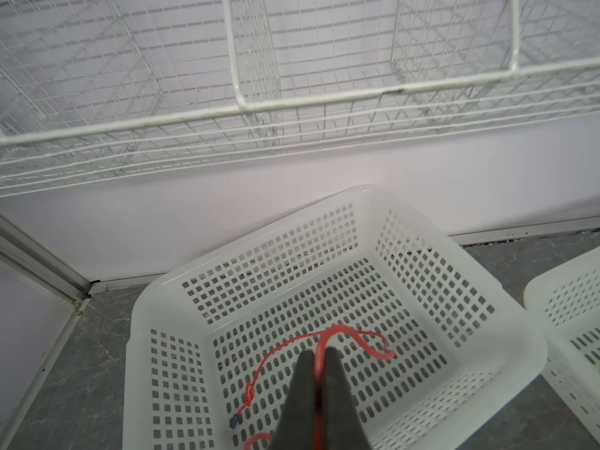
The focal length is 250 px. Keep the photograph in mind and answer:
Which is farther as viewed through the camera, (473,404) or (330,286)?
(330,286)

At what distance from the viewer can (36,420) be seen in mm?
338

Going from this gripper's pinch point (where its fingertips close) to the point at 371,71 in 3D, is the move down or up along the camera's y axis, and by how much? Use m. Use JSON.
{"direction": "up", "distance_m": 0.196}

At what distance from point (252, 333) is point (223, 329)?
0.145 feet

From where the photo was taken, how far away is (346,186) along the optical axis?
1.196 ft

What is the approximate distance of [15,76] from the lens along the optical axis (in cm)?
24.3

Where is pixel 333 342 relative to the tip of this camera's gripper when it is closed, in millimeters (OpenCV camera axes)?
(40, 93, 233)

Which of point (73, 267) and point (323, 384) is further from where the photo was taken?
point (73, 267)

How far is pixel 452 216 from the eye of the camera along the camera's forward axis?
41.0cm

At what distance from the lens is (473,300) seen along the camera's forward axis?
0.257 metres

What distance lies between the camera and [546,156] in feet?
1.100

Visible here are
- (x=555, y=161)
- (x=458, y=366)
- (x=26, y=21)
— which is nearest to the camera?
(x=26, y=21)

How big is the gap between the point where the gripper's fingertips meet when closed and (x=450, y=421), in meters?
0.166

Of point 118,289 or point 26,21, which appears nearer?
point 26,21

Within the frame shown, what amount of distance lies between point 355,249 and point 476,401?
0.238 m

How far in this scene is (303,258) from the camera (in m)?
0.376

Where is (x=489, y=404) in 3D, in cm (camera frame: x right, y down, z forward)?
(14.3, 12.7, 18.4)

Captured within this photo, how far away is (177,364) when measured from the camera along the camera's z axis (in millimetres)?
290

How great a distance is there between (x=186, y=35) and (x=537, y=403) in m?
0.486

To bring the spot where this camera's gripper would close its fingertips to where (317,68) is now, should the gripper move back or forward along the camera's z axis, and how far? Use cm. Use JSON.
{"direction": "forward", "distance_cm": 15.5}

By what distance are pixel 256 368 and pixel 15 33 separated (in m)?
0.381

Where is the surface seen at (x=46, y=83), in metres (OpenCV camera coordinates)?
(-0.237, -0.125, 0.248)

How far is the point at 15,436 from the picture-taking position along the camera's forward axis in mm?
330

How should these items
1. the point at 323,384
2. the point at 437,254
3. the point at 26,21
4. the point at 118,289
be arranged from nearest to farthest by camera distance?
the point at 323,384, the point at 26,21, the point at 437,254, the point at 118,289

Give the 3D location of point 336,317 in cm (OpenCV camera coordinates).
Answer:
(5.2, 12.0, 34.8)

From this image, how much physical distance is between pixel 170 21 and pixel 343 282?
0.345 m

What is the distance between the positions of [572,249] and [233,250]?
0.495m
